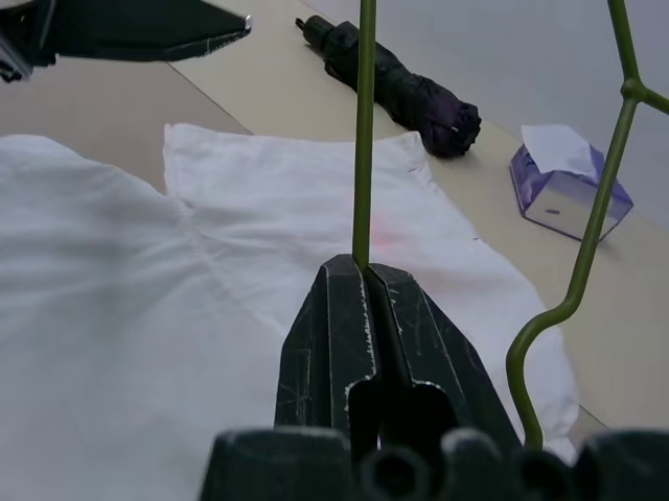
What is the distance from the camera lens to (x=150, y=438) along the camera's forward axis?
0.590 feet

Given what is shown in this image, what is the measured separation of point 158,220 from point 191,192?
40mm

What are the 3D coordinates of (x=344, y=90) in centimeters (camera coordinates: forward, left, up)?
(54.6, -1.9, 21.1)

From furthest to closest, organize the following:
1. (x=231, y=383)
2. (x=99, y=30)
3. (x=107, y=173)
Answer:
(x=107, y=173) → (x=231, y=383) → (x=99, y=30)

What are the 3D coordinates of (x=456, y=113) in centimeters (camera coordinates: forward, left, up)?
(48.0, -14.7, 15.9)

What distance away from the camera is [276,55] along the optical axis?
1.823ft

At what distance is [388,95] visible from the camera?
525 mm

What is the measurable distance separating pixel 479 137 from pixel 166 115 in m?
0.41

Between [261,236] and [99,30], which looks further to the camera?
[261,236]

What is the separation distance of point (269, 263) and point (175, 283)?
0.06m

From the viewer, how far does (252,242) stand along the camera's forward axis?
0.29m

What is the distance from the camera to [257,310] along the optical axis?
249mm

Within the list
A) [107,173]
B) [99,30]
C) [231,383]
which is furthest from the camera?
[107,173]

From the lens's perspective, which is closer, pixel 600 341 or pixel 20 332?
pixel 20 332

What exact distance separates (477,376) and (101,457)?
0.565ft

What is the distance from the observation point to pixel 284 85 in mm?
500

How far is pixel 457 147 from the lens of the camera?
49.0cm

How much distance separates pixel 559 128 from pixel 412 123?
17.7cm

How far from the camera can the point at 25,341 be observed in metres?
0.19

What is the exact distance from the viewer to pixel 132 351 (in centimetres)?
20.7

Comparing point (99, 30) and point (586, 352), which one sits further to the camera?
point (586, 352)

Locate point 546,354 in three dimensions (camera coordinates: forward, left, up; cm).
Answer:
(28.9, -15.2, -7.5)

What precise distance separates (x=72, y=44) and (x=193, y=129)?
0.22 m
